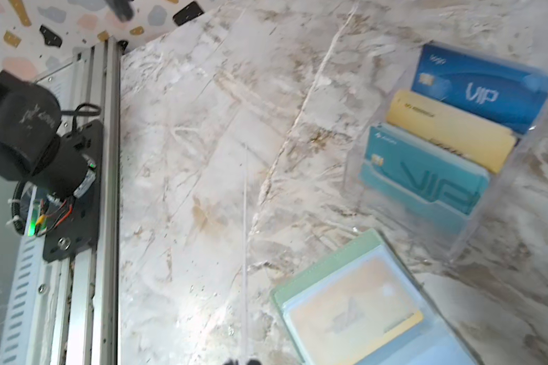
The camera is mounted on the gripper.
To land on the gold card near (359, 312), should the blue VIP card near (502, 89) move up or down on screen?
down
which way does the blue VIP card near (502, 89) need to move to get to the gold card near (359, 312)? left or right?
left
